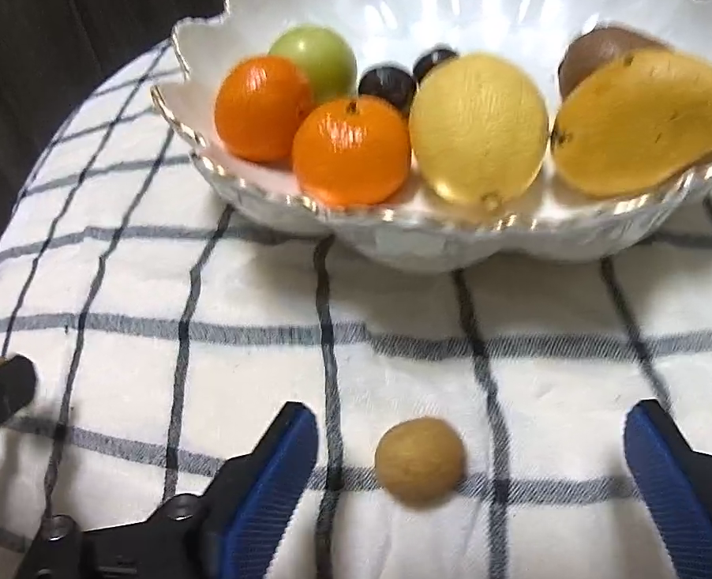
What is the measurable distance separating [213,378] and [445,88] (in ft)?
0.445

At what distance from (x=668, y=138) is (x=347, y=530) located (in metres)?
0.170

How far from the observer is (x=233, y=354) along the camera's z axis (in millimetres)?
181

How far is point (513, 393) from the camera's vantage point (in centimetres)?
15.3

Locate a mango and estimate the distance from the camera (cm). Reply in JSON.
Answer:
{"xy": [644, 122], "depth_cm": 13.9}

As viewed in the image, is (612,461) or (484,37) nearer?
(612,461)

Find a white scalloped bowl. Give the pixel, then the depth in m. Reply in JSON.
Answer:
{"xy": [462, 246], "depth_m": 0.128}

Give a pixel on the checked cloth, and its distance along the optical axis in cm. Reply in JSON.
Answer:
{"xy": [541, 363], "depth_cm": 15.6}

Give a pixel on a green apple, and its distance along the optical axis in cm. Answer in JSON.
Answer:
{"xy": [316, 53], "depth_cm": 20.7}

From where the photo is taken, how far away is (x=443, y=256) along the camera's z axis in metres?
0.136

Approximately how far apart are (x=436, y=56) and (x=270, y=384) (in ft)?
0.554

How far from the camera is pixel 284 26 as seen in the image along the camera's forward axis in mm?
260

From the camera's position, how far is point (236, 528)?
74 mm

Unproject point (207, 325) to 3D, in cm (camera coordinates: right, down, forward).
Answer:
(-6.1, 1.4, 19.0)

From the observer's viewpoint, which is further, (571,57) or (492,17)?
(492,17)

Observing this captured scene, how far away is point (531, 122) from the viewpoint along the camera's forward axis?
0.513 feet

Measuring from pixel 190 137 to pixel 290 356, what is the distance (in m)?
0.088

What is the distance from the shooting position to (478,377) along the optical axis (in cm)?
15.9

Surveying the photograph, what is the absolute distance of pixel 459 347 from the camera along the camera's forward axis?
166 mm

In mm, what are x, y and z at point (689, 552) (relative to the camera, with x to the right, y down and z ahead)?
(54, 47, 61)

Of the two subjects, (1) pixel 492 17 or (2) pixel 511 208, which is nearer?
(2) pixel 511 208

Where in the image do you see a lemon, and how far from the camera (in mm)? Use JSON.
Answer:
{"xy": [479, 138], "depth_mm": 157}
